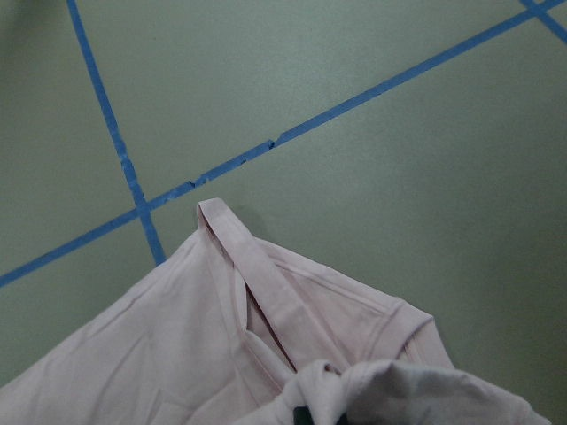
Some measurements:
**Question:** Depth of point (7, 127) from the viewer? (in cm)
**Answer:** The estimated depth of point (7, 127) from the camera is 42.9cm.

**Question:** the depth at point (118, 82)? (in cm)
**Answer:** Measured from the camera, point (118, 82) is 42.5cm away.

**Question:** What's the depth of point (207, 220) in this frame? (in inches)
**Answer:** The camera is separated from point (207, 220) by 13.4in.

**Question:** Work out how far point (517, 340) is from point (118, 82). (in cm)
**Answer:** The real-world distance between point (517, 340) and point (118, 82) is approximately 42.3cm.

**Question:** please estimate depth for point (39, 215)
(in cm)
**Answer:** From the lens, point (39, 215) is about 37.7cm away.

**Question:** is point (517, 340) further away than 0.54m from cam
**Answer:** nope

